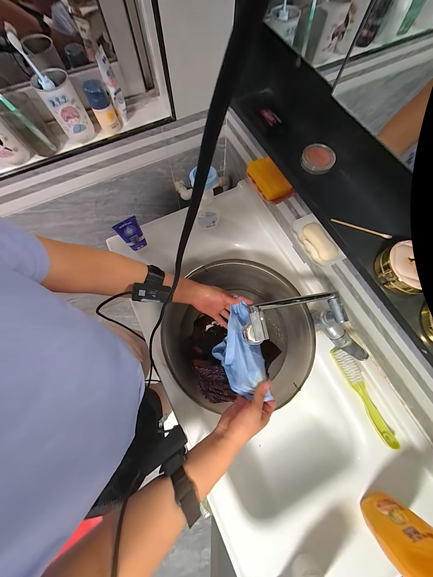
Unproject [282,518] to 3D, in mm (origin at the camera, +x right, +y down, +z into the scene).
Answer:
(148, 514, 449)

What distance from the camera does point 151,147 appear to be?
0.630 meters

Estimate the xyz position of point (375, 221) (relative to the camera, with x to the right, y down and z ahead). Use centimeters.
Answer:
(27.9, -11.8, 35.2)

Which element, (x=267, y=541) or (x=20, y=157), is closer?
(x=267, y=541)

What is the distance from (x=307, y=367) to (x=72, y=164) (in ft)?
2.687

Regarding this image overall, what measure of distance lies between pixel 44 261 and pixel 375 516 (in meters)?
0.745

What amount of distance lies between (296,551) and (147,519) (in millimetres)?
392

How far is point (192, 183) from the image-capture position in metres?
0.495

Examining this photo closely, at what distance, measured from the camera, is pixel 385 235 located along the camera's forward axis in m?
0.313

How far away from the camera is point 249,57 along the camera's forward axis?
354 millimetres

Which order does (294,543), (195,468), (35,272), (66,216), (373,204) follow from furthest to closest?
1. (66,216)
2. (294,543)
3. (373,204)
4. (195,468)
5. (35,272)

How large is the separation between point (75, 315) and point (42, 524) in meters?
0.206

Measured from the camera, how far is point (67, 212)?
0.671 m

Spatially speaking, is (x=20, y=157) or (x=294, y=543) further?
(x=20, y=157)

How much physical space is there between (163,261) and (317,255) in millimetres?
448

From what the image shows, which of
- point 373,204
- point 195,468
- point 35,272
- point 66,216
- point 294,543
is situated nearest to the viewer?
point 35,272

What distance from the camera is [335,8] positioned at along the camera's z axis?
56.3cm

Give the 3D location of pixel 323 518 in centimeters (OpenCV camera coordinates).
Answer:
(23.5, 50.3, 43.9)

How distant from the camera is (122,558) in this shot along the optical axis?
9.32 inches

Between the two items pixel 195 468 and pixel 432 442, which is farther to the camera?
pixel 432 442

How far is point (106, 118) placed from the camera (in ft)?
1.733

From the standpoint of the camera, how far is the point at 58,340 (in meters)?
0.245

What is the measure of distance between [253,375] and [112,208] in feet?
2.419
